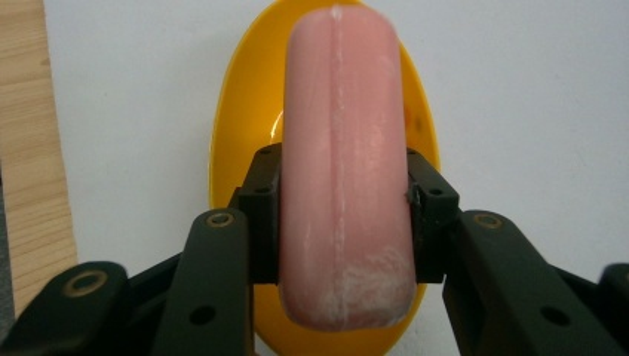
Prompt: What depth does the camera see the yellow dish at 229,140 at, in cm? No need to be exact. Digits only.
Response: 11

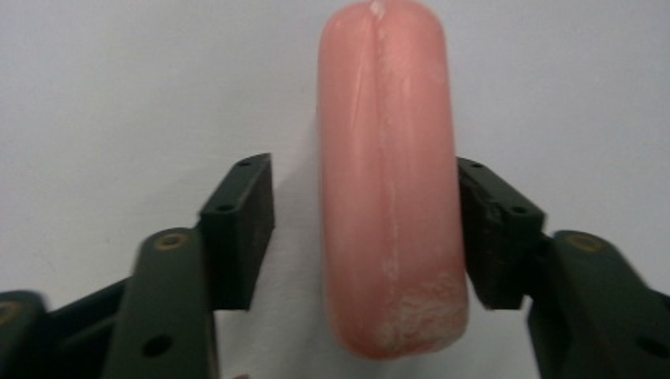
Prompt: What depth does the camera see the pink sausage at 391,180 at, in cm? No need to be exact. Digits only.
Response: 7

